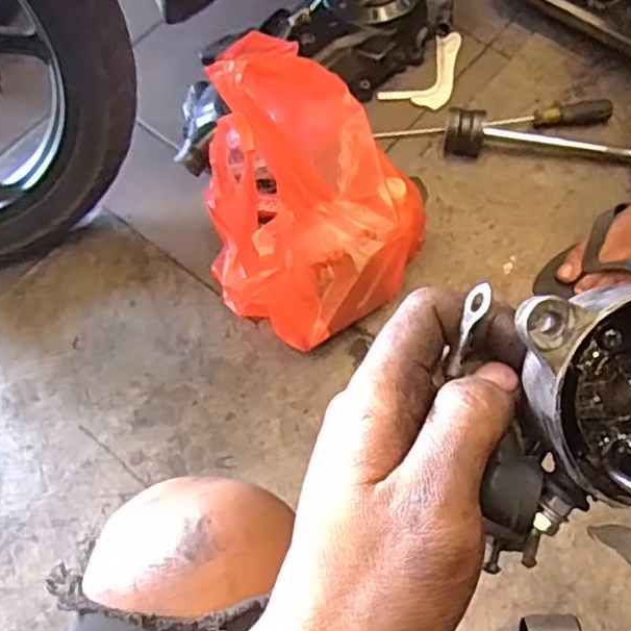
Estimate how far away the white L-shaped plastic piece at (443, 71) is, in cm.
93.3
